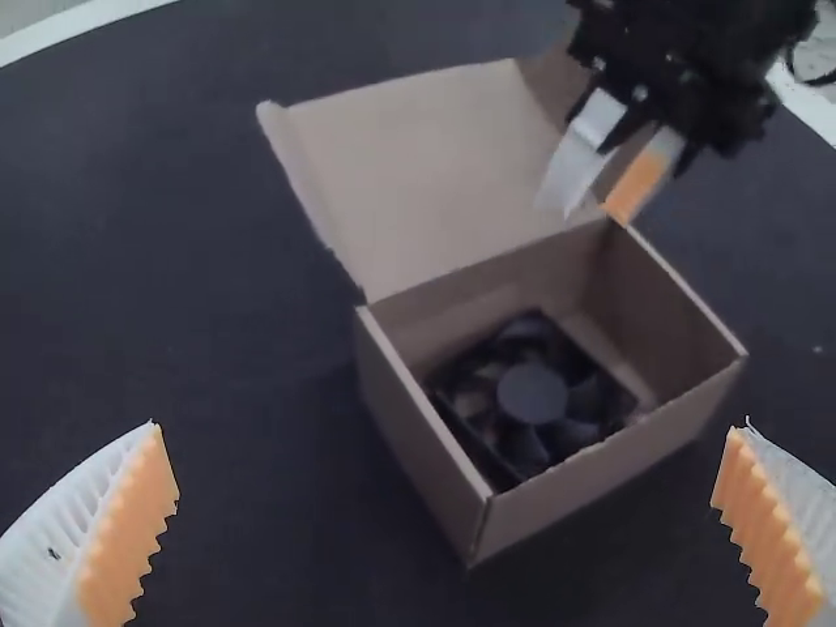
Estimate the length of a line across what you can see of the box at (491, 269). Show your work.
Physical span ≈ 27.2 cm
Edges: (383, 84), (617, 484)
Span in pixels = sqrt((617 - 383)^2 + (484 - 84)^2) = 463 px
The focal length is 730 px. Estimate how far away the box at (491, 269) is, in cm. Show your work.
Depth = focal length * physical span / span in pixels = 730 * 27.2 / 463 = 42.9 cm
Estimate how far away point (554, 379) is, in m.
0.418
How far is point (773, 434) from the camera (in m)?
0.442
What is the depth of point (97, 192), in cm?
54.6
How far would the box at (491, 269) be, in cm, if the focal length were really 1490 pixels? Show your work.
Depth = focal length * physical span / span in pixels = 1490 * 27.2 / 463 = 87.5 cm
